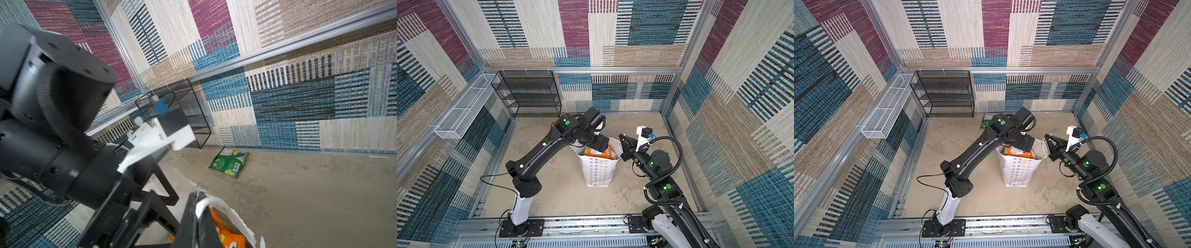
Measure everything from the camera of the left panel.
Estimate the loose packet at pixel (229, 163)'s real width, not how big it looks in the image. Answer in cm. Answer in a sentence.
The loose packet at pixel (229, 163) is roughly 13.4 centimeters across.
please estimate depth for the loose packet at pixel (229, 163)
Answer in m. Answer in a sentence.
The distance from the camera to the loose packet at pixel (229, 163) is 0.589 meters.
